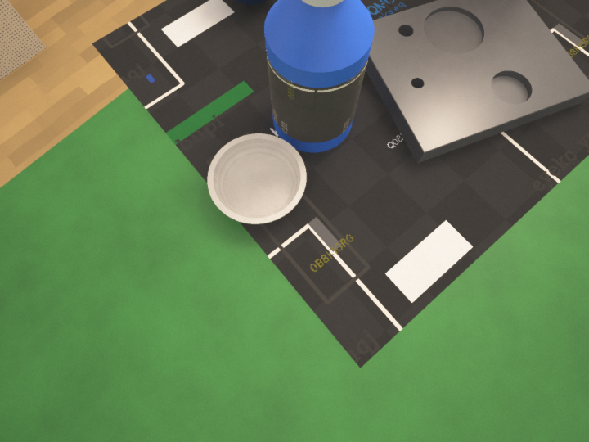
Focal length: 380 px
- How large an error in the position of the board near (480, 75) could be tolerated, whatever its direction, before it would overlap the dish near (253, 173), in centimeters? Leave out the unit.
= 8.7
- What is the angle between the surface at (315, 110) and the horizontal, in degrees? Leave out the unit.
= 90
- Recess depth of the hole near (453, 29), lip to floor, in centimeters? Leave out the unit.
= 0.4
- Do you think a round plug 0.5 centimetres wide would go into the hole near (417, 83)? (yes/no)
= yes
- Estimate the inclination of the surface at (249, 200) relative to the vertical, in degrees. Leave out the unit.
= 90
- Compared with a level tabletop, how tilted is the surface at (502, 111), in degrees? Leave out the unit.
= 0
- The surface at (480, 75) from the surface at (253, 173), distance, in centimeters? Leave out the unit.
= 19.9
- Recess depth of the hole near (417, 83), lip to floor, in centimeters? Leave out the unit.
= 1.0
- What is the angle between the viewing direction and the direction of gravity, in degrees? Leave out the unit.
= 19
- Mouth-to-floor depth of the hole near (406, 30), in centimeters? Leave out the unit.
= 1.0
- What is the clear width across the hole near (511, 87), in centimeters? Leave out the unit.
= 3.2
